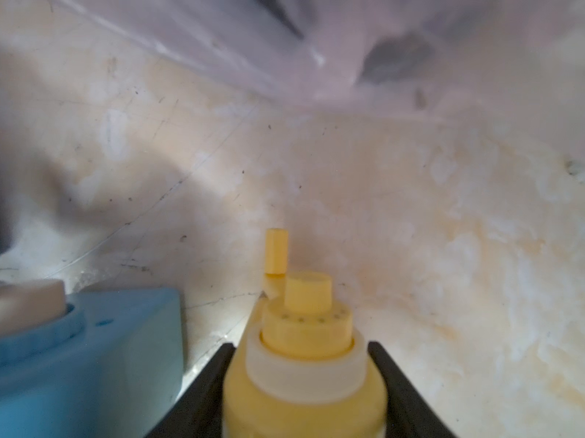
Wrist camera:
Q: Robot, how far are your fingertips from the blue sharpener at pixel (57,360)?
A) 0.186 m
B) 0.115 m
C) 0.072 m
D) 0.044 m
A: C) 0.072 m
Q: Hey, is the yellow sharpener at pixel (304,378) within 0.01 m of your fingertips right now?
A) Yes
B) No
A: B) No
